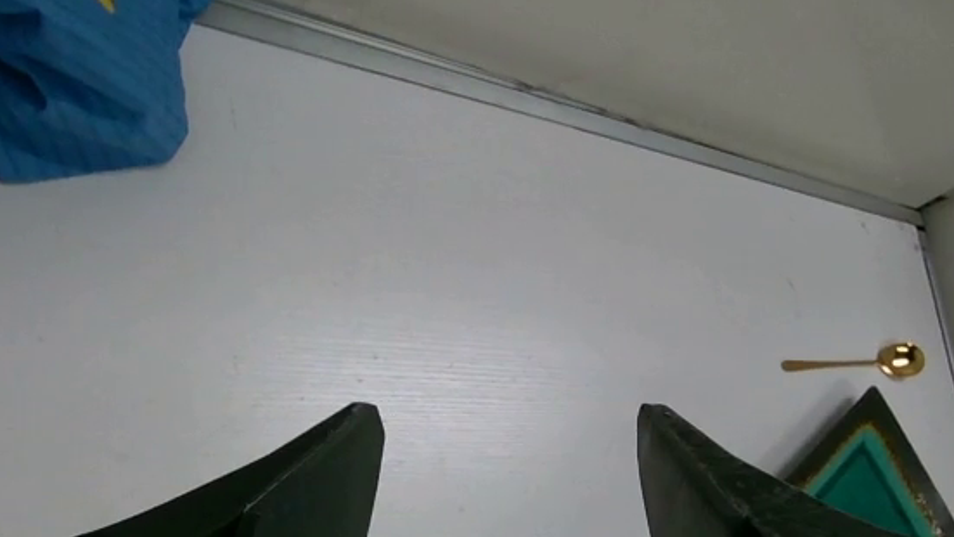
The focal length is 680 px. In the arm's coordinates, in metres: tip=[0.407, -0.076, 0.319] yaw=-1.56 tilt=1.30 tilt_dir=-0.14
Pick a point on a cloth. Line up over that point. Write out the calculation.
Cloth: pixel (85, 2)
Where the gripper would land: (276, 534)
Offset right in the image ≈ -0.140 m
Offset up in the image ≈ 0.245 m
Image right, in the arm's axes = (cos(yaw), sin(yaw)) = (cos(-1.56), sin(-1.56)) = (0.011, -1.000)
Image up, in the arm's axes = (-sin(yaw), cos(yaw)) = (1.000, 0.011)
Move = offset right × image right + offset up × image up = -0.140 × (0.011, -1.000) + 0.245 × (1.000, 0.011) = (0.243, 0.143) m
Goal = tip + move = (0.407, -0.076) + (0.243, 0.143) = (0.650, 0.067) m
Distance to move = √(0.243² + 0.143²) = 0.282 m
Lined up before the move (within 0.02 m)? 0.282 ≥ 0.02, so no
